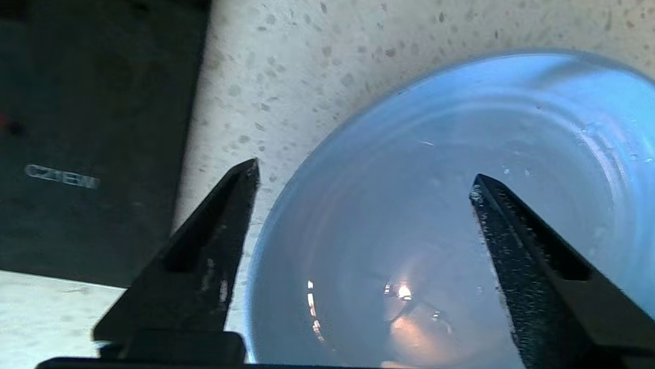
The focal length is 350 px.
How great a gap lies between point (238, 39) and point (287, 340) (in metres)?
0.122

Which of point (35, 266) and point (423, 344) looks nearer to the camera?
point (35, 266)

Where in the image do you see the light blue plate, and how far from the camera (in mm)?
[444, 218], 152 mm

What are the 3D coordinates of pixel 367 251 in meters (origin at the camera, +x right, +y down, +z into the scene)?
(0.018, 0.029, 0.151)

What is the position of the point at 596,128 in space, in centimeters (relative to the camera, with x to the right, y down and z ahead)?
(11.6, -2.4, 14.6)

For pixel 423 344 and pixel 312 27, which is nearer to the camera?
pixel 312 27

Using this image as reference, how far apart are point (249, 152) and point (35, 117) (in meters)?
0.068

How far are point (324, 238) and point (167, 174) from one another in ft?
0.214

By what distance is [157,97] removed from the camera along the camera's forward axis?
0.116 m

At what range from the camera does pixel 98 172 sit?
120 mm

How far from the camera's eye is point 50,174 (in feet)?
0.384

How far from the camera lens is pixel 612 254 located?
168 millimetres

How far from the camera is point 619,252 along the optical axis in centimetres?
16.8

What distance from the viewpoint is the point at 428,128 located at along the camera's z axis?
137 millimetres

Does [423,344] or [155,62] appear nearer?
[155,62]

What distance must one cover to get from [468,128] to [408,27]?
0.046 meters

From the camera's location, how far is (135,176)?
0.402 feet

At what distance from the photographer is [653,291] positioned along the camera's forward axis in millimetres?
166
